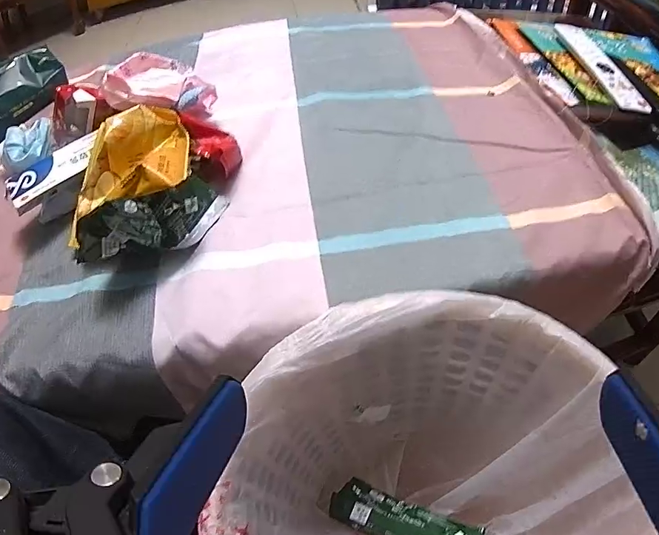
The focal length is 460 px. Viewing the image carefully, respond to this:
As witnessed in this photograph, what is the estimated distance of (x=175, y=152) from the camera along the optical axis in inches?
13.22

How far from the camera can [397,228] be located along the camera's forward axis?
356 millimetres

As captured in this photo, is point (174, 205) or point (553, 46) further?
point (553, 46)

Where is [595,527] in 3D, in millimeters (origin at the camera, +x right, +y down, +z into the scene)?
(176, 190, 243)

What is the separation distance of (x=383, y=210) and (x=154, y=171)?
0.605 feet

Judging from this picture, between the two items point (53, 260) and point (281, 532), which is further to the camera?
point (53, 260)

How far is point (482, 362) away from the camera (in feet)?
1.073

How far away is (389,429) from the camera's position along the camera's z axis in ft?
1.279

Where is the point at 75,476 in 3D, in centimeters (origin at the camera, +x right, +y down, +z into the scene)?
(-18.0, 13.9, 25.1)

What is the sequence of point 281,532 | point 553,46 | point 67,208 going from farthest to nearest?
point 553,46, point 67,208, point 281,532

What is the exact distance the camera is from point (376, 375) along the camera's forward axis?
0.332m

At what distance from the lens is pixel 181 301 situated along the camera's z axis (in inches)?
12.79

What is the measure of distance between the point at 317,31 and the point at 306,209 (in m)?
0.367

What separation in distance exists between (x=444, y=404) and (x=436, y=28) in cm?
52.8

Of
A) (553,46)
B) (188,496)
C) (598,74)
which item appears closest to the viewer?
(188,496)

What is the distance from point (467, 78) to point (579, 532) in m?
0.496

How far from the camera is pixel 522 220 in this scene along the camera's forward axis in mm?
353

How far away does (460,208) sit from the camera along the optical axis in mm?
367

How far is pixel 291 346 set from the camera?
0.286m

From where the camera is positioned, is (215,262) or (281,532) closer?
(281,532)

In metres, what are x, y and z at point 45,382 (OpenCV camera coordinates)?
(-0.223, 0.087, 0.294)

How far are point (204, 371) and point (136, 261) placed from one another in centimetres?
11.1

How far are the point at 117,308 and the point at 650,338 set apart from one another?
0.805 m
